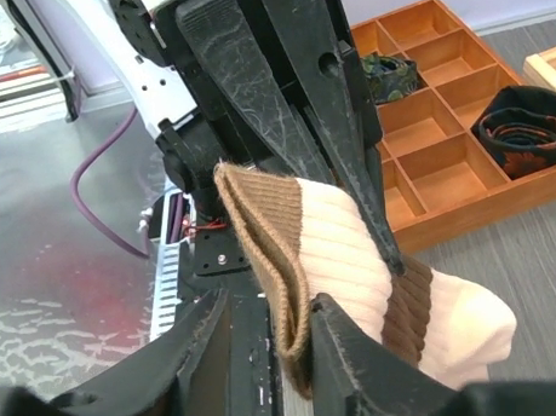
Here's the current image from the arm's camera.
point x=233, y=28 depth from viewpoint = 190 millimetres.
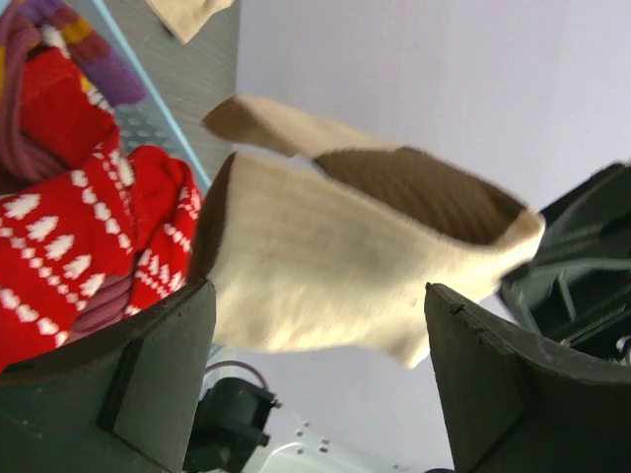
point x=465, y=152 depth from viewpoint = 675 millimetres.
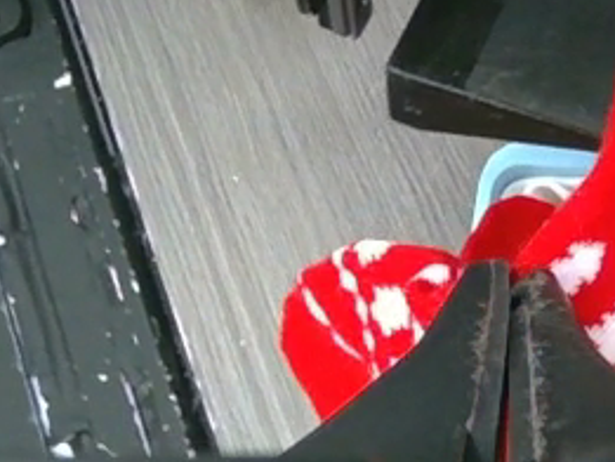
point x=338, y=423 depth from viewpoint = 92 millimetres.
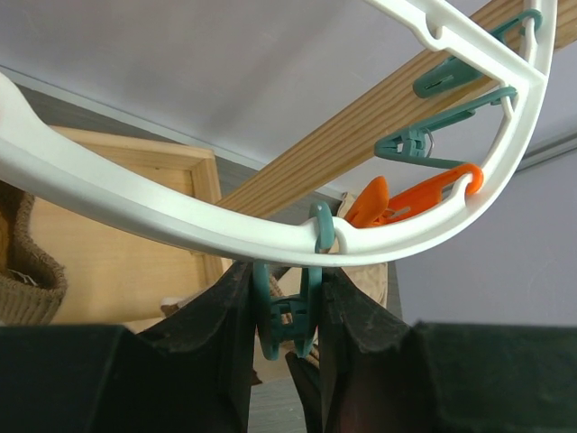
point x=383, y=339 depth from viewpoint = 72 millimetres.
